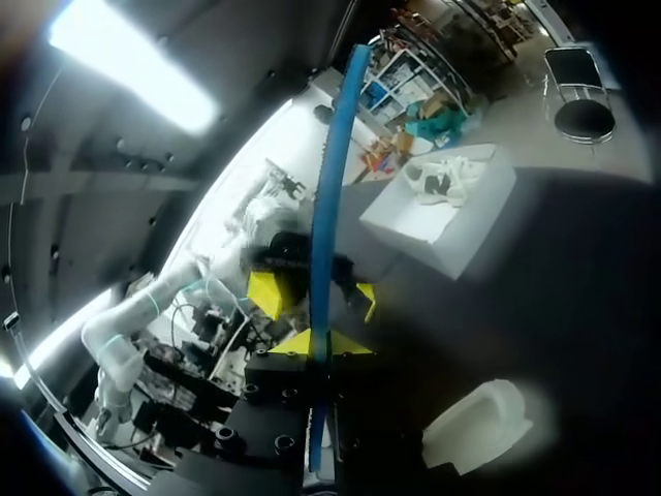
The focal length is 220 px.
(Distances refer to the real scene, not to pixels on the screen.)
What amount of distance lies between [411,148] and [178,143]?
155.14 inches

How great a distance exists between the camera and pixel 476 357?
22.2cm

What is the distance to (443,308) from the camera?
0.332 meters

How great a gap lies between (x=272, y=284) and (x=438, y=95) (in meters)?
3.425

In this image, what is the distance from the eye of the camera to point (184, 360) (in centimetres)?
330.3

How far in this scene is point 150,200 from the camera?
3.206m

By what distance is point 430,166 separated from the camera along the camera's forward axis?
49.0 centimetres

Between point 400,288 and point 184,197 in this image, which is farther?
point 184,197

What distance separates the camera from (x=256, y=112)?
387.0 cm

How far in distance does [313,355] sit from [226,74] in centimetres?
437.7

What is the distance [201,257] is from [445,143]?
3120mm

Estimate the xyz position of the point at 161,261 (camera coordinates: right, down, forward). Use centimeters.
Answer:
(-374.1, 27.0, 403.1)

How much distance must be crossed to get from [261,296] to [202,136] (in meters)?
4.604

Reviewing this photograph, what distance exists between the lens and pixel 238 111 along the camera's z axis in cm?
375.9

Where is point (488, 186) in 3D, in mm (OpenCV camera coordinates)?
(305, -118, 308)

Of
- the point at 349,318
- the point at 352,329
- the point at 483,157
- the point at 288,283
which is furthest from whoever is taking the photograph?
the point at 349,318

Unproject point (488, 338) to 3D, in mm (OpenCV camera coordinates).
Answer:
(233, 125, 225)

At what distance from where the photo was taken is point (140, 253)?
361.2cm

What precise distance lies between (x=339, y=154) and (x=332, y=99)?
17.099 feet

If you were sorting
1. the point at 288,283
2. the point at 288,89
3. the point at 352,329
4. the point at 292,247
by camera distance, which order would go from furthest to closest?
1. the point at 288,89
2. the point at 352,329
3. the point at 292,247
4. the point at 288,283

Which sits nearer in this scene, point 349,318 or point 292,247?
point 292,247

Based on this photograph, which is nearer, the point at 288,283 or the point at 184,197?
the point at 288,283

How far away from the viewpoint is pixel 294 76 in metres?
3.779
